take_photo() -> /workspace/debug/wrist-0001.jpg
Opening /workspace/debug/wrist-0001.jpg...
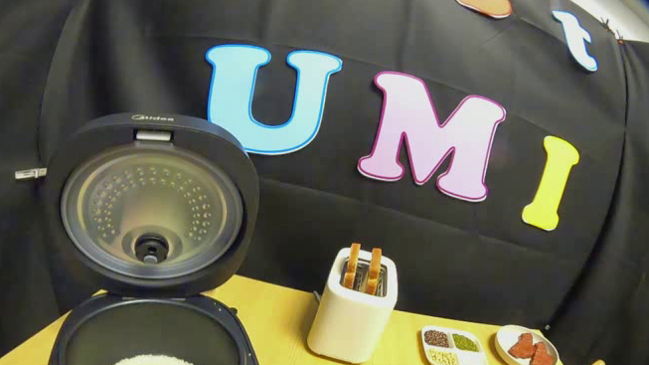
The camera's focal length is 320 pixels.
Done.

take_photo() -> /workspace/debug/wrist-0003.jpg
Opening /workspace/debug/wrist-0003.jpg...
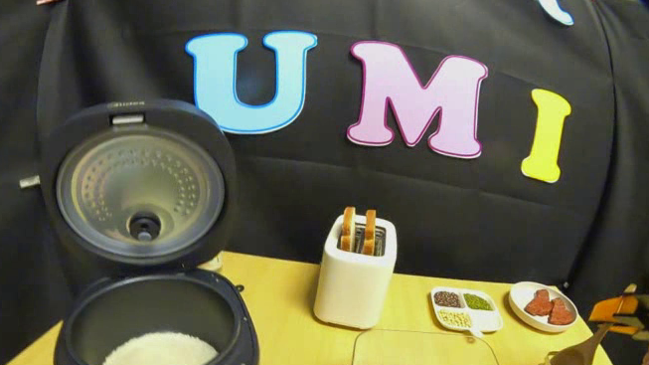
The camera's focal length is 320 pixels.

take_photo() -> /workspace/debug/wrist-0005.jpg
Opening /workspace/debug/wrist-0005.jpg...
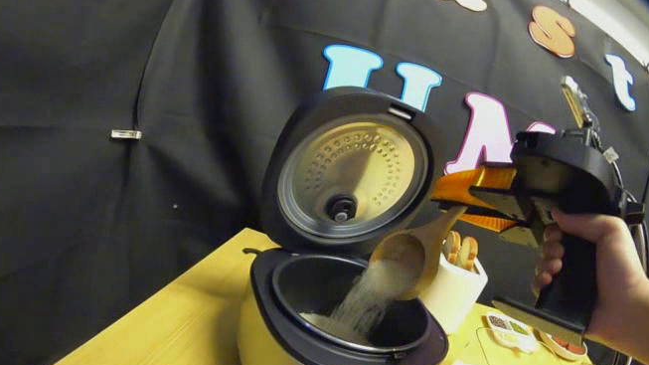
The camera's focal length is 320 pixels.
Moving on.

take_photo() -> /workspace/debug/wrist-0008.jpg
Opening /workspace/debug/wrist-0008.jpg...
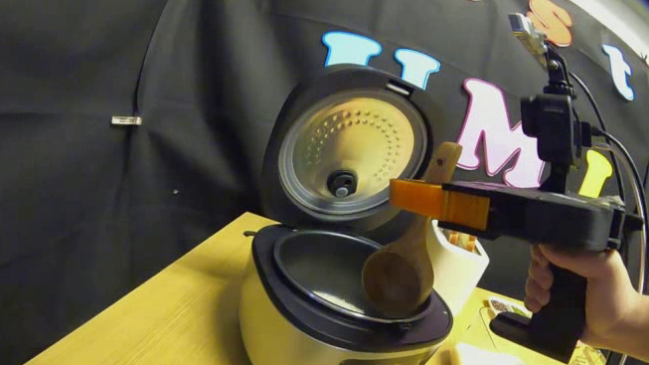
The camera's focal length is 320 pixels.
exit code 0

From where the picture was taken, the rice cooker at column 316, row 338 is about 23.7 centimetres away.
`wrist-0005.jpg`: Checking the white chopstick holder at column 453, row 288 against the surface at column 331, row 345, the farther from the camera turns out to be the white chopstick holder at column 453, row 288.
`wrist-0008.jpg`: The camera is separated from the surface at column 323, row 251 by 44.1 centimetres.
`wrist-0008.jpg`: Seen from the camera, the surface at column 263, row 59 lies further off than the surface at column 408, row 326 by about 55.5 centimetres.
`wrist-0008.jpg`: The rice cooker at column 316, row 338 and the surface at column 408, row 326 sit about 9.9 centimetres from each other.
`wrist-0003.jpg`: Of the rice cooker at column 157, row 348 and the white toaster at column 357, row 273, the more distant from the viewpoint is the white toaster.
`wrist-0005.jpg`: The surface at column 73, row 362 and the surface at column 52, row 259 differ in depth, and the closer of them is the surface at column 73, row 362.
